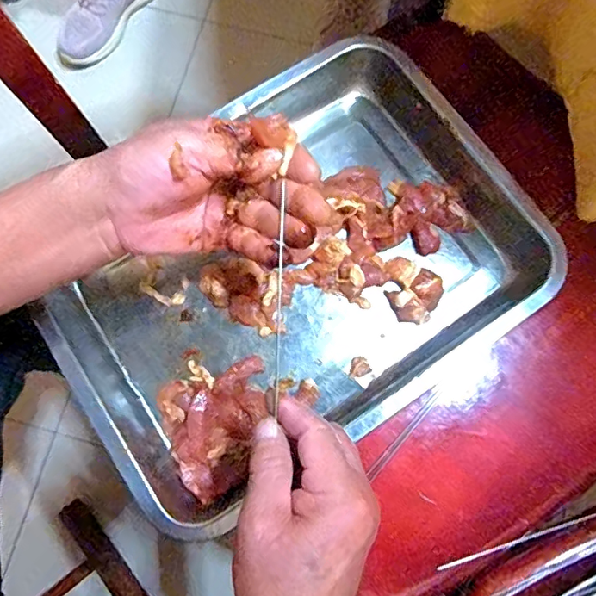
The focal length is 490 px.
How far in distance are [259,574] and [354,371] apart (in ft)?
0.561

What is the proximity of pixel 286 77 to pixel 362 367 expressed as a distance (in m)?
0.239

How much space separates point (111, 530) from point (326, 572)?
2.106 feet

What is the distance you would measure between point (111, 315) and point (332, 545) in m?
0.247

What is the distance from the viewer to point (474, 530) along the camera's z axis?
0.355 metres

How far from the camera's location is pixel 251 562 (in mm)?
234

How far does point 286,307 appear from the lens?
379 millimetres

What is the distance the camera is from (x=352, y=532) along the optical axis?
0.237m

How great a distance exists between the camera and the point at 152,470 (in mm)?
363

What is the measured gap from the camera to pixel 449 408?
372 mm

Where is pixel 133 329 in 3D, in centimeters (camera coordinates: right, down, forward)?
(-13.0, 2.5, 38.4)

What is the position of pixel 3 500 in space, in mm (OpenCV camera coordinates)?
(-452, 312, 752)

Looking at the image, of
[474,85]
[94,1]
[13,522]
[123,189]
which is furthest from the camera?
[94,1]

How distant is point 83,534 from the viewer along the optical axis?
0.743 meters

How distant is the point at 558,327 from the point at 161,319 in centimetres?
31.4

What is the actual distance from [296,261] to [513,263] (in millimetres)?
171

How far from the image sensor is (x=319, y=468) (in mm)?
248

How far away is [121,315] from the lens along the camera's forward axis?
0.386 m

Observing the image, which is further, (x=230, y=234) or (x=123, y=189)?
(x=230, y=234)

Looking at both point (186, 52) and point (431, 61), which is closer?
point (431, 61)

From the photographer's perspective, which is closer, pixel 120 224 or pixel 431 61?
pixel 120 224

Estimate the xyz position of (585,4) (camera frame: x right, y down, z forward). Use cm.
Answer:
(20.8, -21.2, 35.4)

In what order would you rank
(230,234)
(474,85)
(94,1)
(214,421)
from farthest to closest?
(94,1)
(474,85)
(214,421)
(230,234)
